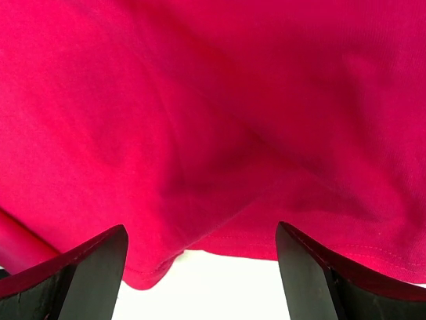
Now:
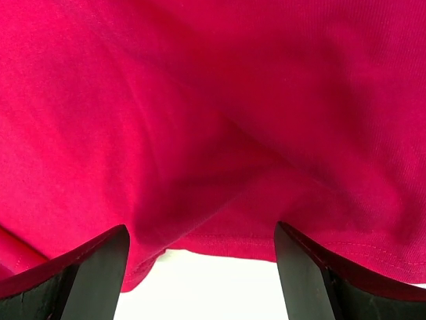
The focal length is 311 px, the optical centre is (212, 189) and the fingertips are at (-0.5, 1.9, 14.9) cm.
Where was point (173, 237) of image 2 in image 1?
[194, 238]
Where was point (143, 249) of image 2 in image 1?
[166, 248]
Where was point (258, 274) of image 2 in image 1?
[272, 276]
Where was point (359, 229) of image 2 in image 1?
[367, 232]
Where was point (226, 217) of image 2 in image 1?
[244, 220]
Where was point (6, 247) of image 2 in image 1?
[31, 248]
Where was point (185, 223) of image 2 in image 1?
[206, 224]
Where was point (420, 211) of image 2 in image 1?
[422, 215]
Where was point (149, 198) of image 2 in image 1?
[174, 201]
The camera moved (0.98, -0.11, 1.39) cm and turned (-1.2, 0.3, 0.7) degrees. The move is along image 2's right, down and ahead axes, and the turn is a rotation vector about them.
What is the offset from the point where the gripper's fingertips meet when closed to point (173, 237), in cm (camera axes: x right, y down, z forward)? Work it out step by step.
Same point in image 1: (194, 238)
Lens distortion: small
Without the rotation = (194, 238) rotated by (1.2, -0.3, -0.7) degrees = (193, 232)
Shift in x = 193 - 173 = 20 px
Pixels from centre = 193 - 212 = -19 px
Depth = (focal length * move right - pixels from centre * move ahead) / shift = (311 * 0.98 - (-19) * 1.39) / 20 = (304.78 - (-26.41)) / 20 = 331.19 / 20 = 16.6 cm
Right of the camera = (x - centre x) * depth / focal length = (173 - 212) * 16.6 / 311 = -2.1 cm
Down from the camera = (y - centre y) * depth / focal length = (237 - 189) * 16.6 / 311 = 2.6 cm
Offset = (right, down, depth) - fingertips = (-2.1, 2.6, 16.6) - (-0.5, 1.9, 14.9) = (-1.6, 0.7, 1.7) cm
Between the fingers? maybe
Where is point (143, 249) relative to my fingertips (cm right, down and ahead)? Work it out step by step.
Same point in image 1: (166, 248)
Lens distortion: small
Without the rotation = (166, 248) rotated by (1.2, -0.3, -0.7) degrees = (165, 242)
Shift in x = 165 - 143 = 22 px
Pixels from centre = 165 - 212 = -47 px
Depth = (focal length * move right - pixels from centre * move ahead) / shift = (311 * 0.98 - (-47) * 1.39) / 22 = (304.78 - (-65.33)) / 22 = 370.11 / 22 = 16.8 cm
Right of the camera = (x - centre x) * depth / focal length = (143 - 212) * 16.8 / 311 = -3.7 cm
Down from the camera = (y - centre y) * depth / focal length = (249 - 189) * 16.8 / 311 = 3.2 cm
Offset = (right, down, depth) - fingertips = (-3.7, 3.2, 16.8) - (-0.5, 1.9, 14.9) = (-3.2, 1.3, 1.9) cm
Between the fingers? no
